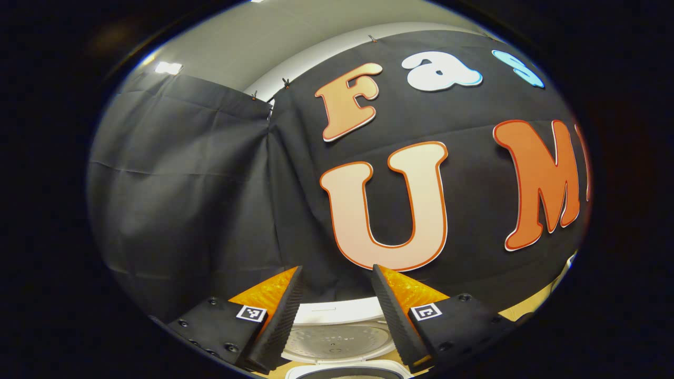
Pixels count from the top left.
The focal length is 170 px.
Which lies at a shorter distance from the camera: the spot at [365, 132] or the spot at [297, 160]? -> the spot at [365, 132]
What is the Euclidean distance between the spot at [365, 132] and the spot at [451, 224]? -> ~13.3 inches
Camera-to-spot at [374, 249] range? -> ~15.5 inches
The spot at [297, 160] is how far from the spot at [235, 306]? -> ~24.1 inches
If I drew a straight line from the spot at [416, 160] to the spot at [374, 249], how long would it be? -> ~10.3 inches
